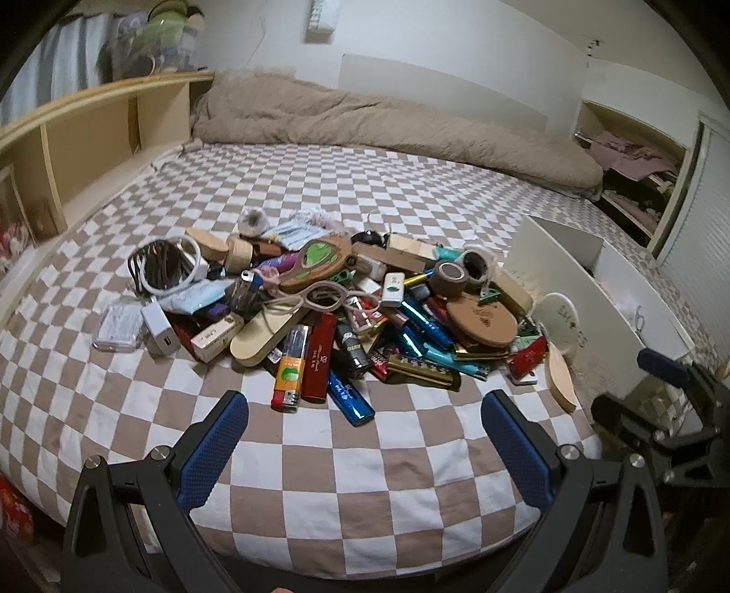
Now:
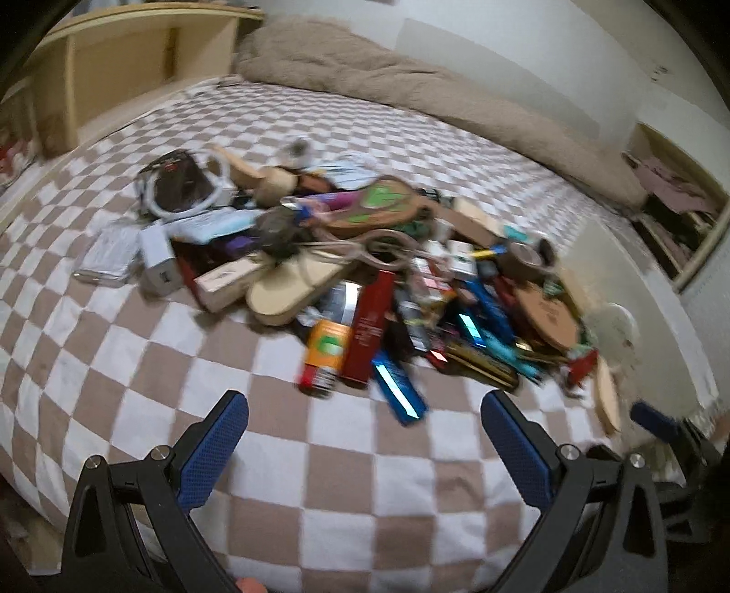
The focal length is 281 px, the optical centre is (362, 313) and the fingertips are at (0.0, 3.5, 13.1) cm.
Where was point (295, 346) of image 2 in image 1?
[268, 378]
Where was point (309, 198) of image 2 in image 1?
[262, 265]
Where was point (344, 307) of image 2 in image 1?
[300, 345]
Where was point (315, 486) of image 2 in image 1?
[289, 475]
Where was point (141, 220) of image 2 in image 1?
[138, 296]
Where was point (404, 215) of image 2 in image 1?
[335, 266]
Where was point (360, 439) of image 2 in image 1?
[321, 439]
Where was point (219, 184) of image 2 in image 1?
[195, 262]
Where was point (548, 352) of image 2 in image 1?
[485, 350]
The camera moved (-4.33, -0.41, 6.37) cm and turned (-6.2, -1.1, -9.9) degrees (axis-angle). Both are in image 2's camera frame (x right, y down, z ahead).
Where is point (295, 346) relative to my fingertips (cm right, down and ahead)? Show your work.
In image 1: (268, 378)
Lens distortion: too large to triangulate
Depth ~ 18.8 cm
Right of the camera = (x - centre x) * depth / focal length = (295 - 362) * 18.8 / 281 = -4.5 cm
Down from the camera = (y - centre y) * depth / focal length = (346 - 313) * 18.8 / 281 = 2.2 cm
From the fingertips = (right, down, depth) - fingertips = (-4.5, 2.2, 18.8) - (0.0, 3.5, 13.1) = (-4.5, -1.3, 5.7) cm
If I closed now, would that point be between the fingertips? no
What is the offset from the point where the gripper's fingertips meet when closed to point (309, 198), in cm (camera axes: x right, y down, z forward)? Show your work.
In image 1: (262, 265)
Lens distortion: too large to triangulate
Depth ~ 20.0 cm
Right of the camera ~ -4.1 cm
Down from the camera ~ -8.8 cm
From the fingertips = (right, down, depth) - fingertips = (-4.1, -8.8, 20.0) - (0.0, 3.5, 13.1) = (-4.1, -12.3, 6.9) cm
If I closed now, would that point be between the fingertips? no
